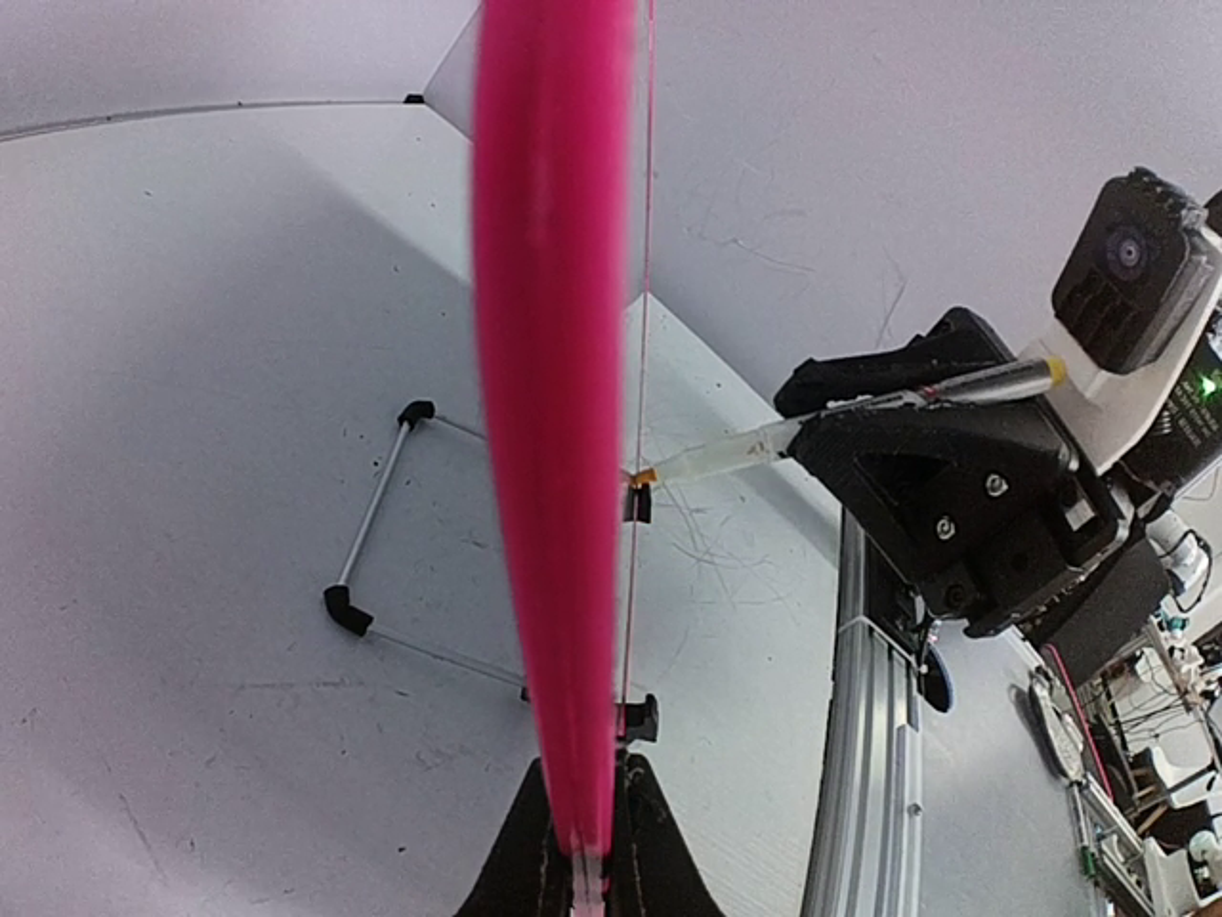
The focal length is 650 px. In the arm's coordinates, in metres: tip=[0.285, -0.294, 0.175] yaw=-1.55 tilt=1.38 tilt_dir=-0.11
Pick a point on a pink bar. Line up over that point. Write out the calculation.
Pink bar: pixel (554, 81)
Where the gripper would land: (324, 898)
Gap right in the picture ≈ -0.056 m (measured parallel to the ground, though from here the point appears right of the landing spot)
Gap up in the picture ≈ -0.004 m
Picture right, in the arm's axes = (cos(yaw), sin(yaw)) = (cos(-1.55), sin(-1.55)) = (0.021, -1.000)
Picture up, in the arm's axes = (-sin(yaw), cos(yaw)) = (1.000, 0.021)
Move = gap right × picture right + gap up × picture up = -0.056 × (0.021, -1.000) + (-0.004) × (1.000, 0.021) = (-0.005, 0.056) m
New position = tip + move = (0.285, -0.294) + (-0.005, 0.056) = (0.280, -0.238) m
Distance to move = √((-0.005)² + 0.056²) = 0.056 m
Lined up already (within 0.02 m)? 0.056 ≥ 0.02, so no
